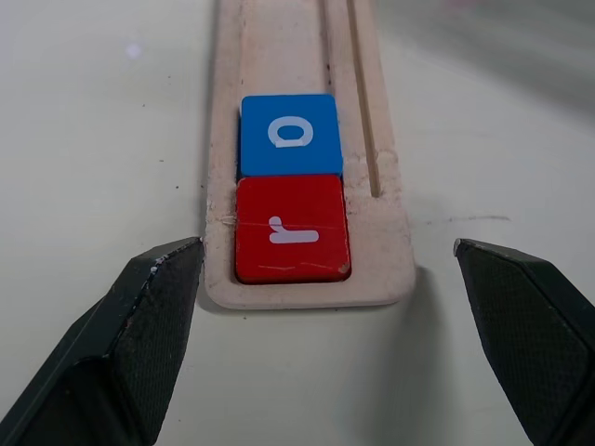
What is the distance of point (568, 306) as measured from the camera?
0.211 ft

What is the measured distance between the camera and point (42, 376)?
54 millimetres

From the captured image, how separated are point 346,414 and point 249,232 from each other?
0.052 meters

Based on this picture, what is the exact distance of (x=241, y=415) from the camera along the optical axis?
0.087 metres

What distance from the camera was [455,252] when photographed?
0.339 feet

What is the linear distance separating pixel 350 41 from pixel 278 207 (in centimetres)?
7.7

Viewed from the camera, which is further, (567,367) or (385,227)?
(385,227)

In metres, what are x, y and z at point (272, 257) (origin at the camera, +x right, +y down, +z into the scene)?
(-0.006, 0.009, 0.097)

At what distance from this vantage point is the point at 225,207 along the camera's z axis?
0.108 metres

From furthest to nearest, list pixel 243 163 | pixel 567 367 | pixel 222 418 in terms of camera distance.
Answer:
pixel 243 163 > pixel 222 418 > pixel 567 367

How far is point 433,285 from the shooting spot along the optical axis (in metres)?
0.104

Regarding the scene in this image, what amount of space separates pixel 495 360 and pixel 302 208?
5.9 cm

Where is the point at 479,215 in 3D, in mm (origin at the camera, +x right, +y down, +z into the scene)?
(56, -3, 112)

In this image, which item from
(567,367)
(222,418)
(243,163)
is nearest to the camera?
(567,367)

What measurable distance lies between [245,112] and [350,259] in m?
0.056

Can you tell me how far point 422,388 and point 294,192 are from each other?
0.062m

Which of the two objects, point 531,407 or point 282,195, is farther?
point 282,195

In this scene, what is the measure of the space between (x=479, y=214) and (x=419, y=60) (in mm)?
63

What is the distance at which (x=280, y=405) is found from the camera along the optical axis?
89 millimetres

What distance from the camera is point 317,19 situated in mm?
140

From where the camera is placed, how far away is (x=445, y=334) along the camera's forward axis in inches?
3.89

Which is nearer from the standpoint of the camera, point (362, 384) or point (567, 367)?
point (567, 367)

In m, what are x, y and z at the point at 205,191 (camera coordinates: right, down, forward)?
(-0.028, -0.010, 0.114)
